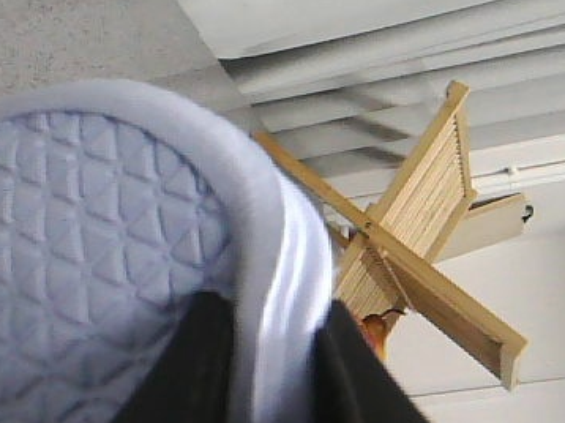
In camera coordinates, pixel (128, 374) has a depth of 117 mm.
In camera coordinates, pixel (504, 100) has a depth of 1107 mm.
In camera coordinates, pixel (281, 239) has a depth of 107 mm.
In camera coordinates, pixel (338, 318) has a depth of 109 mm.
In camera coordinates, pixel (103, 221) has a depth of 127 mm.
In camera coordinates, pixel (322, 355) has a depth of 99 mm.
